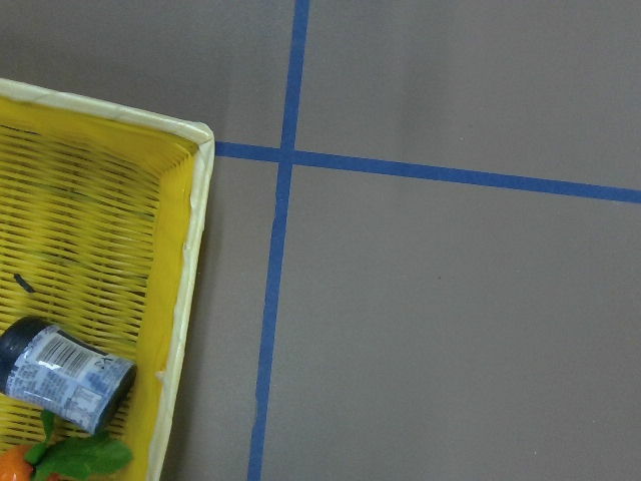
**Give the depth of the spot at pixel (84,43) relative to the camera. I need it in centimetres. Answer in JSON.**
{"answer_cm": 31.2}

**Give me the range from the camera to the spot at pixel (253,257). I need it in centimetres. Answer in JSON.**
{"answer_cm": 33.6}

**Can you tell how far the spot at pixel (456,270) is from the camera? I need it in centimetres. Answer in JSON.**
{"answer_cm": 35.2}

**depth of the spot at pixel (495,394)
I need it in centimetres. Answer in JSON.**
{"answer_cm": 36.4}

